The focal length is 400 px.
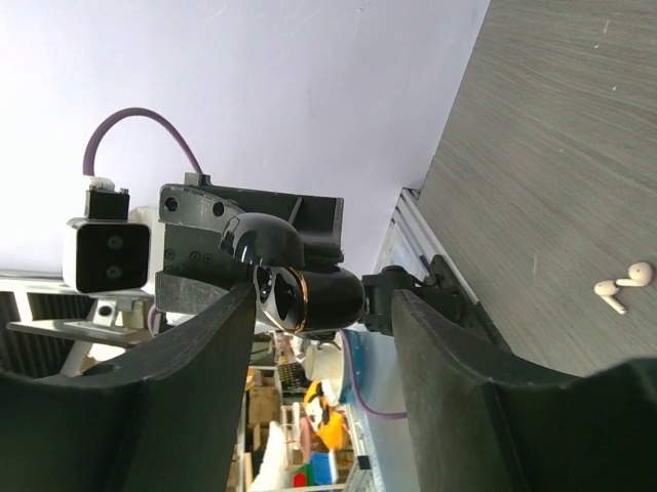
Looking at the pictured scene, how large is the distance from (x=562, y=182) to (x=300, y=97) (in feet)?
1.434

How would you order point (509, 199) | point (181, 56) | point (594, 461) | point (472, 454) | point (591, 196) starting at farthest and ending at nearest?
1. point (181, 56)
2. point (509, 199)
3. point (591, 196)
4. point (472, 454)
5. point (594, 461)

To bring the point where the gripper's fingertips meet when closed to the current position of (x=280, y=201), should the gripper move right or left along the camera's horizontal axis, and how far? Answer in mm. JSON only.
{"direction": "left", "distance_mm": 24}

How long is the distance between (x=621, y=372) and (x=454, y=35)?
0.746 m

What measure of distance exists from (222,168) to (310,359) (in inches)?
20.70

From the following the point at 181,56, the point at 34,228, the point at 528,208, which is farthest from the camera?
the point at 34,228

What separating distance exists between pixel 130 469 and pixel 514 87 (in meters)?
0.569

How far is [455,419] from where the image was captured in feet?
0.235

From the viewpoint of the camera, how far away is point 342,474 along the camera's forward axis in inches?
104.16

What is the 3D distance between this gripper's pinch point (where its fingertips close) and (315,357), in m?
0.874

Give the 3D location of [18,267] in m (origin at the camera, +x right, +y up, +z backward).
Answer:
(-0.608, -0.042, -0.777)

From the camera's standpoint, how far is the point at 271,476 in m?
2.917

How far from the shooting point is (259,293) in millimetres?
148

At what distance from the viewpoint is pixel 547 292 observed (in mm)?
424

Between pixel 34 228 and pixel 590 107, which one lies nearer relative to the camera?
pixel 590 107

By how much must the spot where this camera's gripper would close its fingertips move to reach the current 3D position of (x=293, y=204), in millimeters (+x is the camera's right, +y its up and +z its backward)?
(-17, 40, -68)

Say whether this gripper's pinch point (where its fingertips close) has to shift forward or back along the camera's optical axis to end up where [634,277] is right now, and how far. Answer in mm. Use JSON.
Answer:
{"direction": "forward", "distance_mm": 173}

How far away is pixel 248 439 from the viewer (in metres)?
3.688

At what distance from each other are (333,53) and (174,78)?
25.7 centimetres

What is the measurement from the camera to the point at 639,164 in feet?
1.112

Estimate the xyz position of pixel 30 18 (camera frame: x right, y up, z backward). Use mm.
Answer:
(-419, 317, -558)

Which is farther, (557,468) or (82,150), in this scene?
(82,150)

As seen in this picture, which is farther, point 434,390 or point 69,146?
point 69,146

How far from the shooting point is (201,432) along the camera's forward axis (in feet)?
0.274

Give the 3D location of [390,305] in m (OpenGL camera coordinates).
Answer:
(0.077, -0.077, -0.514)

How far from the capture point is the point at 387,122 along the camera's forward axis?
733 millimetres

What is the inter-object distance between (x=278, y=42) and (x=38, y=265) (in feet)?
2.066
